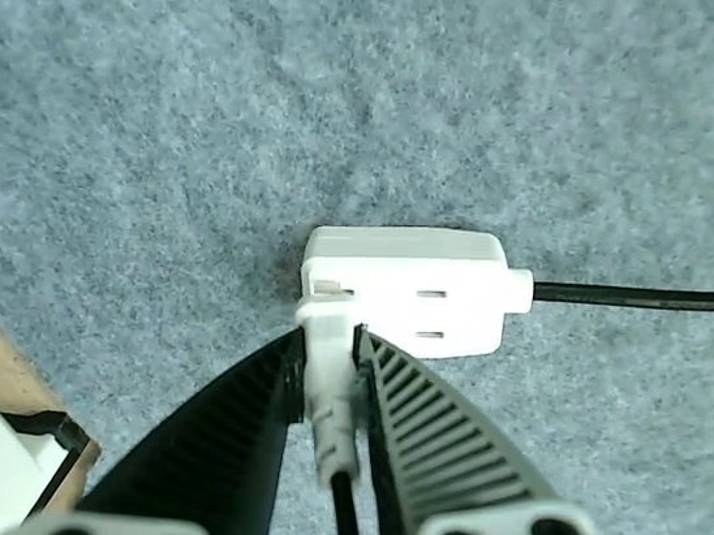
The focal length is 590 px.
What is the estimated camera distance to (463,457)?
0.298ft

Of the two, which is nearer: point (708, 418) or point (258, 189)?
point (258, 189)

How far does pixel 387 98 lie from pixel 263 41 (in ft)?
0.10

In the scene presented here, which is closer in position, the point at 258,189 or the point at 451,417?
the point at 451,417

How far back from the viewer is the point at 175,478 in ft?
0.28

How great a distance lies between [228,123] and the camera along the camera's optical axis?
0.14 m

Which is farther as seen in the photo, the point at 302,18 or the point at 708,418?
the point at 708,418

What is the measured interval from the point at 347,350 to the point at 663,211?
0.09 meters

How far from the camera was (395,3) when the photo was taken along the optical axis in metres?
0.13

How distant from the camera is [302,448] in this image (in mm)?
193

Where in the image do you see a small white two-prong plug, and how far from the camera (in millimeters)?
(328, 371), 126 millimeters

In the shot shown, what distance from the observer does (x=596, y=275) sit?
0.16 metres

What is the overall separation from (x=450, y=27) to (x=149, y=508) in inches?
4.36

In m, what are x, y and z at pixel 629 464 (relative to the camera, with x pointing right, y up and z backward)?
(0.085, -0.061, -0.186)

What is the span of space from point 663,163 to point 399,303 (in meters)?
0.07

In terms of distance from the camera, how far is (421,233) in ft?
0.49

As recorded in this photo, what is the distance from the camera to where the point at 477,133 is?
0.462ft

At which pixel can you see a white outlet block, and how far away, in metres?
[404,287], 0.139 metres

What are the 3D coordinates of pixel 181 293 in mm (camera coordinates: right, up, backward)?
(-50, -7, -168)
